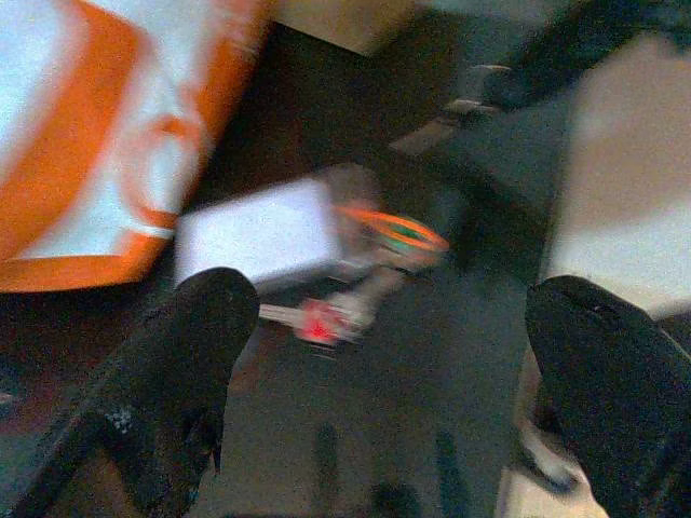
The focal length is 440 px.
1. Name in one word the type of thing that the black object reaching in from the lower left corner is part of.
Gripper
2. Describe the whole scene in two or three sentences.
A blurry view looks past two black gripper fingers at a dark surface with clutter on it. Near the middle are a white rectangular item, an orange loop and a small item with a red patch. An orange and white item fills the upper left, and a pale beige surface runs along the right side.
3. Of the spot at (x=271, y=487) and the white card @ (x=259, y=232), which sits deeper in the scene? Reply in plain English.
Between the white card @ (x=259, y=232) and the spot at (x=271, y=487), the one that lies farther from the camera is the white card @ (x=259, y=232).
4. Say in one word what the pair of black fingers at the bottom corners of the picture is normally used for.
Gripping
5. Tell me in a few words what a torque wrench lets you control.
How tightly a fastener is turned
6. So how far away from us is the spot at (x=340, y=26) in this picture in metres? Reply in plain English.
Judging by eye, the spot at (x=340, y=26) is 0.304 meters from the camera.
